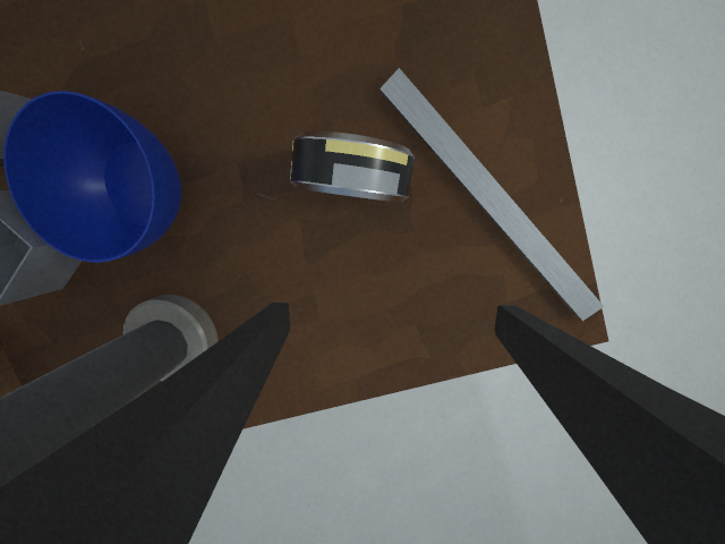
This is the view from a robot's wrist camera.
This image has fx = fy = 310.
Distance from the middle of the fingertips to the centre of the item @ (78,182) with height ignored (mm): 242
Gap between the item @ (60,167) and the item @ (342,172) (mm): 98
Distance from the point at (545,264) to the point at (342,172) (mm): 183
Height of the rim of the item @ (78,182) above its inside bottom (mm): 58
